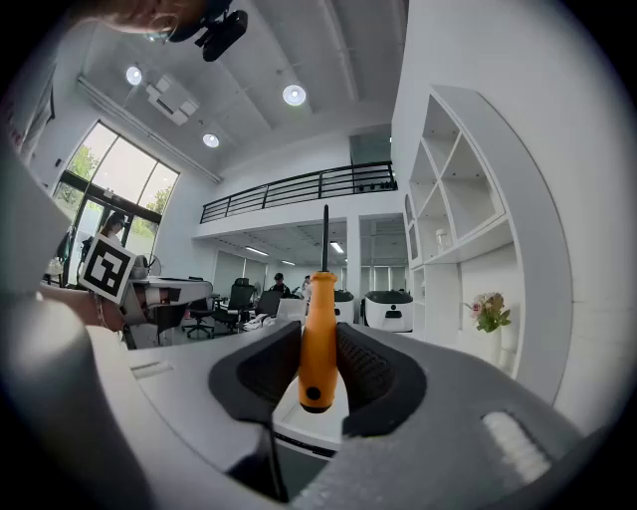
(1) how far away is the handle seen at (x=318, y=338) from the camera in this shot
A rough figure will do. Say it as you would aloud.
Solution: Ten centimetres
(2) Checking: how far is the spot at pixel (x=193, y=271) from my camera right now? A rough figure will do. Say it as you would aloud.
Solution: Four hundred thirty-one centimetres
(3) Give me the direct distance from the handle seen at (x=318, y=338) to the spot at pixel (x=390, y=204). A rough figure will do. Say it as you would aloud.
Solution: Two hundred sixty-eight centimetres
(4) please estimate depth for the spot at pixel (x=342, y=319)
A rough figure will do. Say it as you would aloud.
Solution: One hundred fifty-two centimetres
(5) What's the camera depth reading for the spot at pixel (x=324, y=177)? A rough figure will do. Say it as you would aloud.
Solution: Three hundred thirteen centimetres
